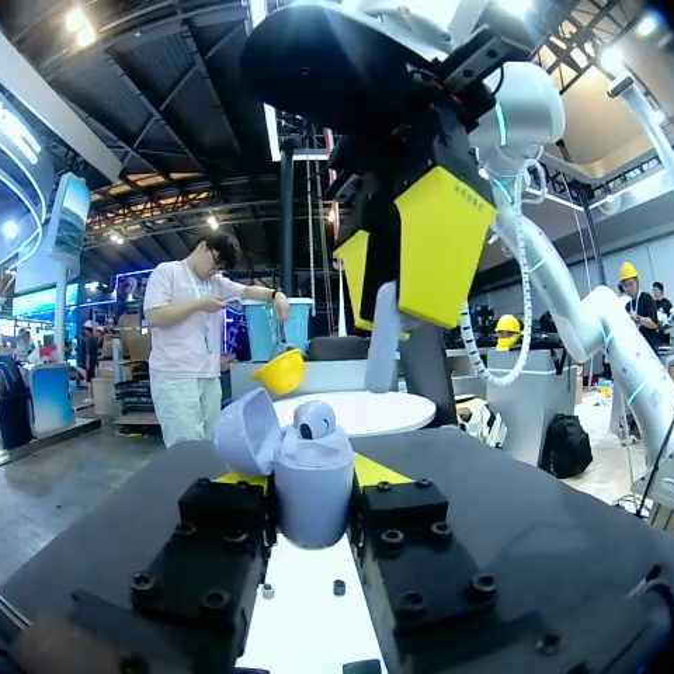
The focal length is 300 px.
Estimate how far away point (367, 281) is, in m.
0.10
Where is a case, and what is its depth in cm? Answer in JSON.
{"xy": [312, 476], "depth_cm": 7.9}
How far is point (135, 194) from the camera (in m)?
4.81
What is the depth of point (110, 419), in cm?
307.9
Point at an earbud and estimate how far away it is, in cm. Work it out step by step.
Location: (381, 341)
Edges: (378, 391), (392, 281)
Size in pixels = √((392 - 378)² + (391 - 281)²) = 111 px
True size ≈ 3.1 cm
Depth = focal length × true size / size in pixels = 300 × 3.1 / 111 = 8.4 cm
